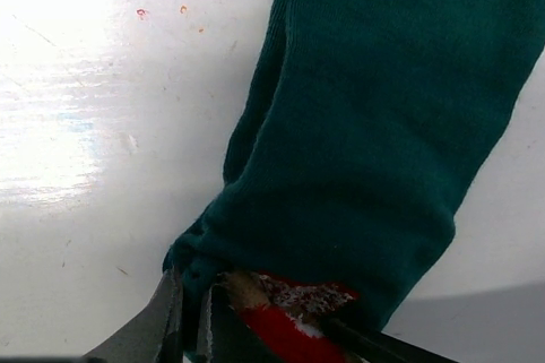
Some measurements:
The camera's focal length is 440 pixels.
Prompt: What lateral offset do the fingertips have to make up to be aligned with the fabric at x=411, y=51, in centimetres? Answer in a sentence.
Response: Laterally, the fabric at x=411, y=51 lies away from the gripper tips by 6.3 centimetres right.

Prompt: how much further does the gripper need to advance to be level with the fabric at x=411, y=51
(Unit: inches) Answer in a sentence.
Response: In the gripper's forward direction, the gap from the tips to the fabric at x=411, y=51 measures 1.7 inches.

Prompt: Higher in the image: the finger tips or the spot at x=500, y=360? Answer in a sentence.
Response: The finger tips are higher in the image.

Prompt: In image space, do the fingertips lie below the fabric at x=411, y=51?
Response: Yes.

